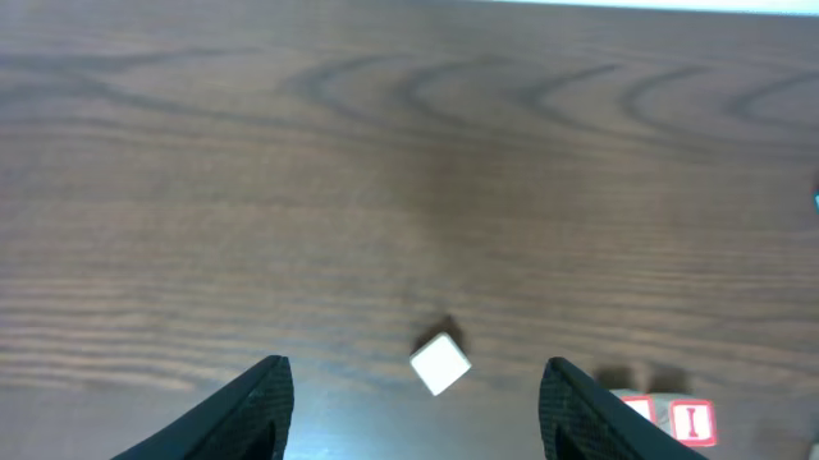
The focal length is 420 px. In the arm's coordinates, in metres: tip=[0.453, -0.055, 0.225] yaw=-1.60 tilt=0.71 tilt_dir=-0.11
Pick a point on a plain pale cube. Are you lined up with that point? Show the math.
Plain pale cube: pixel (439, 362)
Where the gripper would land if lowered vertically: (389, 348)
Offset right in the picture: about 0.034 m
Offset up in the picture: about -0.008 m
Picture right, in the arm's axes = (cos(yaw), sin(yaw)) = (cos(-1.60), sin(-1.60)) = (-0.029, -1.000)
Picture up, in the arm's axes = (-sin(yaw), cos(yaw)) = (1.000, -0.029)
Move = offset right * picture right + offset up * picture up = 0.034 * (-0.029, -1.000) + (-0.008) * (1.000, -0.029) = (-0.009, -0.034) m
Goal = tip + move = (0.453, -0.055) + (-0.009, -0.034) = (0.444, -0.089) m
Distance to move = sqrt((-0.009)^2 + (-0.034)^2) = 0.035 m
Lined up (within 0.02 m)? 0.035 >= 0.02, so no
